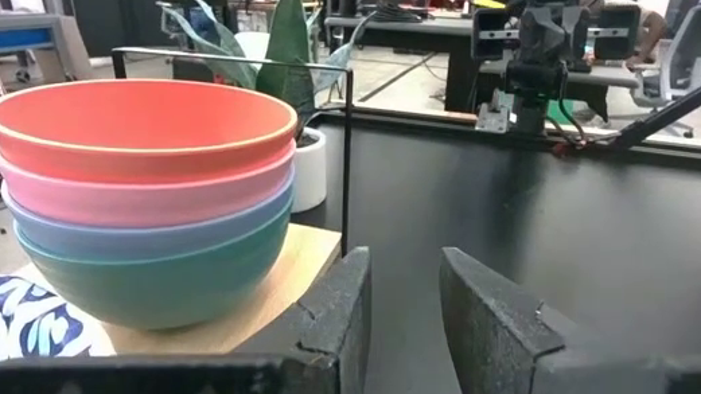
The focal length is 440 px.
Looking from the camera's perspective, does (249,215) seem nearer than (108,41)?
Yes

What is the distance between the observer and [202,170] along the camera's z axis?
19.2 cm

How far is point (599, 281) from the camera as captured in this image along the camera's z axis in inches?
14.63

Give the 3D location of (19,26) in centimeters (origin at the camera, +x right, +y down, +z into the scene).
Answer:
(-294.5, -152.3, 393.8)

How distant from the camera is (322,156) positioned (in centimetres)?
49.1

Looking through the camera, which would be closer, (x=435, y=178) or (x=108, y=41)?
(x=435, y=178)

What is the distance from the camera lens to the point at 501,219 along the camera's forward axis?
1.552 ft

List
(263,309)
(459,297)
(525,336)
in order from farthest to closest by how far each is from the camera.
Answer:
(263,309) > (459,297) > (525,336)

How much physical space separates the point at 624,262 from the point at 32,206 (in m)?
0.45

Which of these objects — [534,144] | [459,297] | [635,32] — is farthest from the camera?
[534,144]

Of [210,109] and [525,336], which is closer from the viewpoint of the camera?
[525,336]

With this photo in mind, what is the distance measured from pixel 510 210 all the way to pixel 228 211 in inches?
14.68

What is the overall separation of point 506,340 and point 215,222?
0.539ft

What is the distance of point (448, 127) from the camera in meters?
0.75

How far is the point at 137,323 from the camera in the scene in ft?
0.72

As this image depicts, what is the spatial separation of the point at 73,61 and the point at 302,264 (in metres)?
5.20

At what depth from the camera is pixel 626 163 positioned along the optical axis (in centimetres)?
63.4

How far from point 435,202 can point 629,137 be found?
0.39 metres

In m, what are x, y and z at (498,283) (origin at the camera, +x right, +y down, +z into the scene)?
(0.028, 0.016, 0.082)

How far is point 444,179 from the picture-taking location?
572mm

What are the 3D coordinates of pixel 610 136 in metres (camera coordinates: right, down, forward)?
(0.420, -0.098, 0.684)

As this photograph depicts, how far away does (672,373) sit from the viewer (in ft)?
0.11

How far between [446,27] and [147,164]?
1.03m
